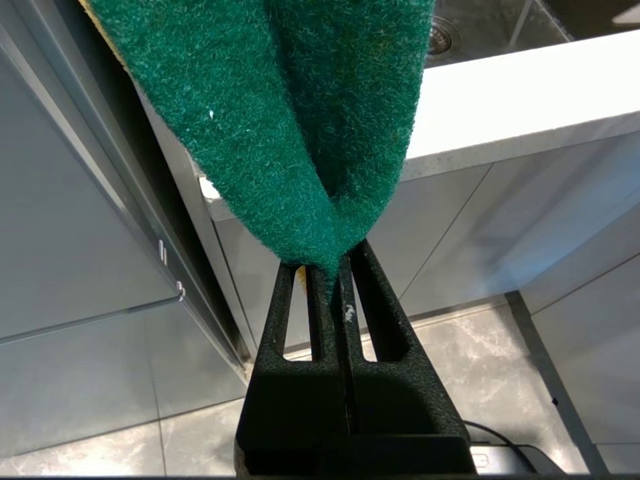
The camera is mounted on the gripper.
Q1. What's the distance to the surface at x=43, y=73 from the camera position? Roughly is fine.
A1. 19 cm.

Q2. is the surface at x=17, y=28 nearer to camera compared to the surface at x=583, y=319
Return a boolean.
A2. True

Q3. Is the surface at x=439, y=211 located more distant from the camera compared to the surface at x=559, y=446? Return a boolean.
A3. False

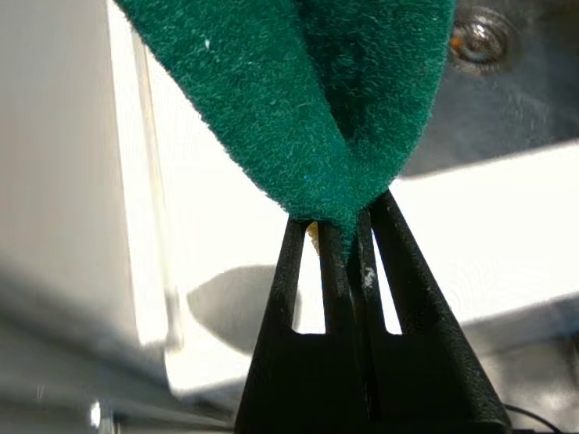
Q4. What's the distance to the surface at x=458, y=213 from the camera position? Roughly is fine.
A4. 36 cm.

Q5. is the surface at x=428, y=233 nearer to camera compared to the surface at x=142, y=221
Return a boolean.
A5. False

